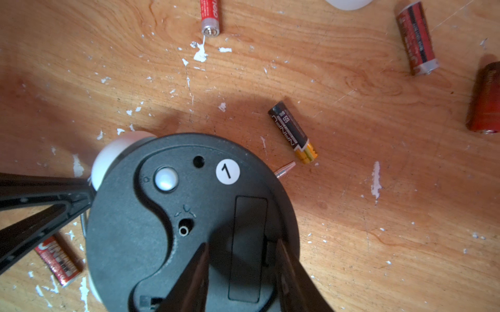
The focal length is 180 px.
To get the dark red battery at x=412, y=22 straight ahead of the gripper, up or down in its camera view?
up
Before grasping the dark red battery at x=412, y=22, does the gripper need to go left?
no
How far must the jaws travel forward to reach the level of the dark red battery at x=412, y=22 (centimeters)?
9.1
